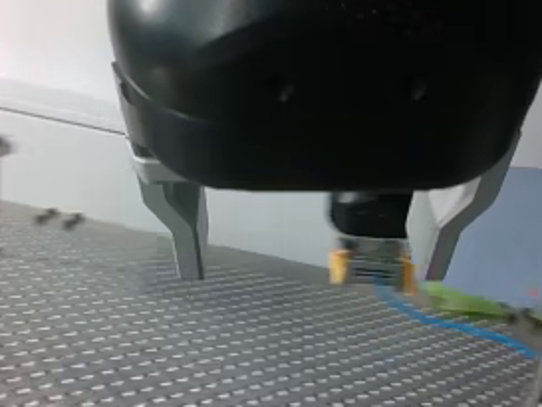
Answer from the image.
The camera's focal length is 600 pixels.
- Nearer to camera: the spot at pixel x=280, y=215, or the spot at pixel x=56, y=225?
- the spot at pixel x=56, y=225
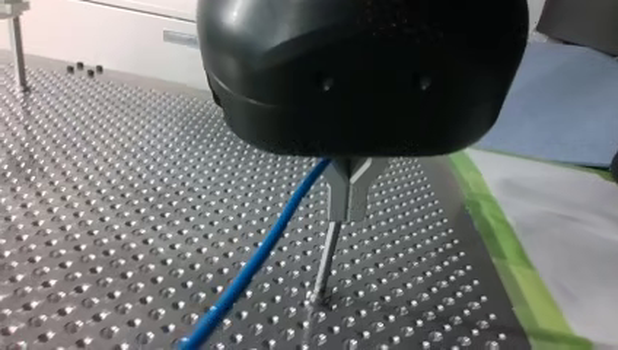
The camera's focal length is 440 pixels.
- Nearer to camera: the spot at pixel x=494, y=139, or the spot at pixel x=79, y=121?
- the spot at pixel x=79, y=121
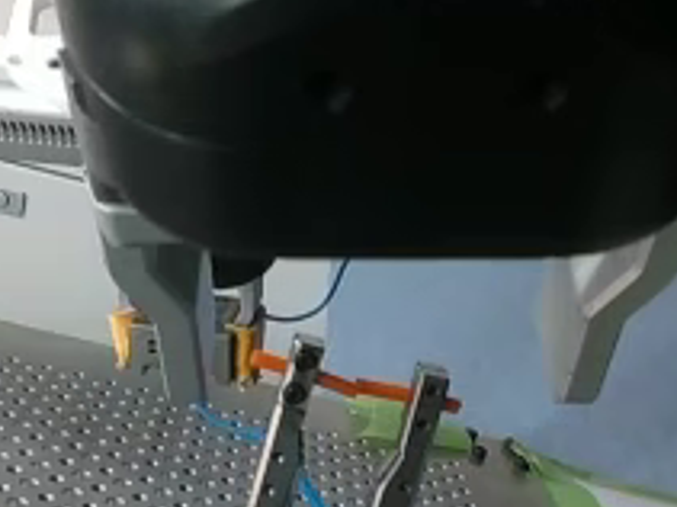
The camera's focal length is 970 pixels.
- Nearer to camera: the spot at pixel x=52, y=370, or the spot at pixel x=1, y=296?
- the spot at pixel x=52, y=370
